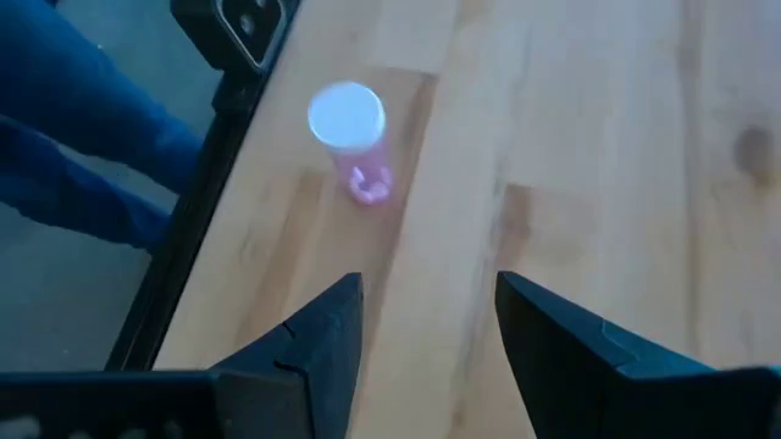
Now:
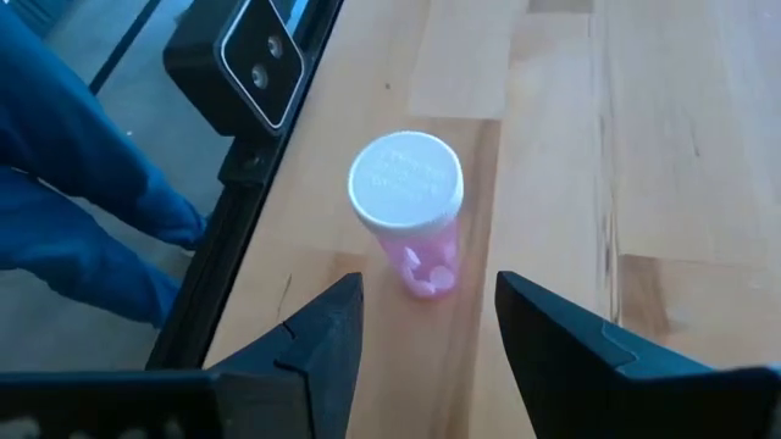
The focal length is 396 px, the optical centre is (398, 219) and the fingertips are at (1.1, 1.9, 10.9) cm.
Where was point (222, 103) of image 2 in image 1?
[216, 43]
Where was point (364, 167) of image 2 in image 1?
[321, 106]
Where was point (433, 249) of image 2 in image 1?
[373, 168]
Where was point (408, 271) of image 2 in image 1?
[355, 184]
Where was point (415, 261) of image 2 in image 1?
[360, 177]
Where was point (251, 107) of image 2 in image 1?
[240, 49]
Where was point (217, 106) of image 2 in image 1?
[212, 46]
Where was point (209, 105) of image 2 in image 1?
[205, 44]
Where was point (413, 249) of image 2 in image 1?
[359, 168]
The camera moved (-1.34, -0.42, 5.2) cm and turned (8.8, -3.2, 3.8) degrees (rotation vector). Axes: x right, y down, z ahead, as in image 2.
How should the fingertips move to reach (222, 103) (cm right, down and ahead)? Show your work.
Same point in image 1: (216, 43)
Lens distortion: small
Without the rotation = (216, 43) rotated by (-8.8, 3.2, -3.8) degrees = (242, 125)
Disparity in y = 125 - 103 = 22 px
Pixels from centre = 125 - 219 = -94 px
Depth = (focal length * move down - pixels from centre * move ahead) / disparity = (396 * (-0.42) - (-94) * 5.2) / 22 = (-166.32 - (-488.8)) / 22 = 322.48 / 22 = 14.7 cm
Right of the camera = (x - centre x) * depth / focal length = (222 - 398) * 14.7 / 396 = -6.5 cm
Down from the camera = (y - centre y) * depth / focal length = (103 - 219) * 14.7 / 396 = -4.3 cm
Offset = (right, down, depth) - fingertips = (-6.5, -4.3, 14.7) - (1.1, 1.9, 10.9) = (-7.6, -6.2, 3.8) cm
Between the fingers? no
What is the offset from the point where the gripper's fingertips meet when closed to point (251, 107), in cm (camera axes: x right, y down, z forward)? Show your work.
Same point in image 1: (240, 49)
Lens distortion: small, but there's too little parallax to triangulate reliably
Depth by eye: about 15.0 cm
Right of the camera = (x - centre x) * depth / focal length = (251 - 398) * 15.0 / 396 = -5.6 cm
Down from the camera = (y - centre y) * depth / focal length = (107 - 219) * 15.0 / 396 = -4.2 cm
Offset = (right, down, depth) - fingertips = (-5.6, -4.2, 15.0) - (1.1, 1.9, 10.9) = (-6.7, -6.1, 4.1) cm
Between the fingers? no
